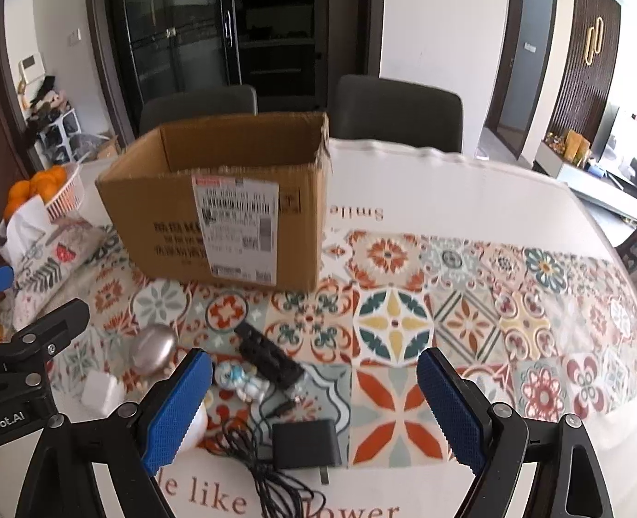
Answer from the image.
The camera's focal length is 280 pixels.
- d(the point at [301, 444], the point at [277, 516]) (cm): 6.7
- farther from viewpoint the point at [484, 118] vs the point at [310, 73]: point at [310, 73]
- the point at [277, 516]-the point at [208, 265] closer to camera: point at [277, 516]
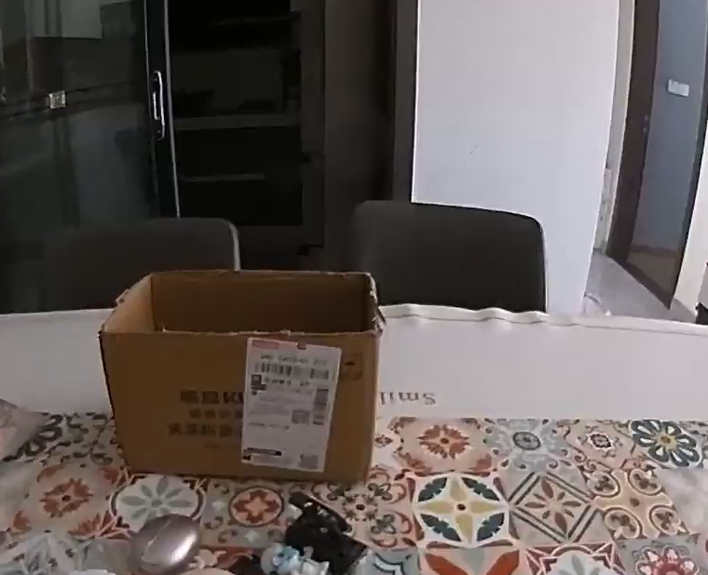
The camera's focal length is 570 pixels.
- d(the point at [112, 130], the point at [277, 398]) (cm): 151.0
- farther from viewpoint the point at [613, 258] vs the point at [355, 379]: point at [613, 258]
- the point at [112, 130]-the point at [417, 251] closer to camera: point at [417, 251]
